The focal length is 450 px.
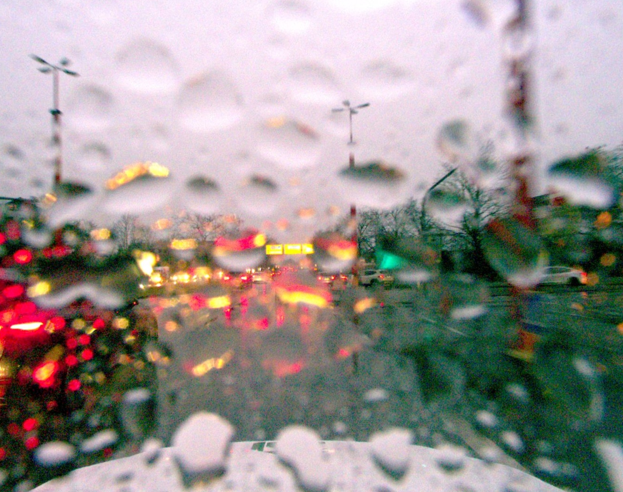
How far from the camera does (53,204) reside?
22915 millimetres

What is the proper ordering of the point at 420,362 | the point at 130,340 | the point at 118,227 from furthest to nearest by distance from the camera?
the point at 118,227
the point at 420,362
the point at 130,340

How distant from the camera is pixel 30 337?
385 centimetres

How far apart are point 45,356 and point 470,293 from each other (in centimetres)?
547

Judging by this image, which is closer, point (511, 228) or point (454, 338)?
point (511, 228)

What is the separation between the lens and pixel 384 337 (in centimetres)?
1083

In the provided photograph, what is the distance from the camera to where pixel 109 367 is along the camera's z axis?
594 centimetres

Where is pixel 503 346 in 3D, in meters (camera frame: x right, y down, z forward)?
(2.67, 1.41, 6.51)

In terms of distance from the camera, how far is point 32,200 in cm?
2189

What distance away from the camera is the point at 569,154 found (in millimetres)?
10719

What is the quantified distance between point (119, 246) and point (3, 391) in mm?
23929

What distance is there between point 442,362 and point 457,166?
1348 cm

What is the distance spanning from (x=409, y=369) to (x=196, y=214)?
178 ft

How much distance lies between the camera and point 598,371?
6809 millimetres

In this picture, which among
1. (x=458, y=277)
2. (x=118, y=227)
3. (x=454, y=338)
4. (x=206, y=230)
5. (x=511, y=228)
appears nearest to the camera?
(x=511, y=228)

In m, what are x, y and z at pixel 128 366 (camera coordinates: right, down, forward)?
(-2.72, 1.76, 6.47)

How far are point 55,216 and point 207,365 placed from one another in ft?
66.8

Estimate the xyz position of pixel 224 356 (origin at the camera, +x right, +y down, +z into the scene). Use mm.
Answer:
(-1614, 1991, 8082)

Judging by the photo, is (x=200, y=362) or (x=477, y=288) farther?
(x=200, y=362)

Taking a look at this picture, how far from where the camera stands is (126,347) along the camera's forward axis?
638cm

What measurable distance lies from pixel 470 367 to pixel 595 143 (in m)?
6.55

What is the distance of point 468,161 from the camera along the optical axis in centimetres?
1872
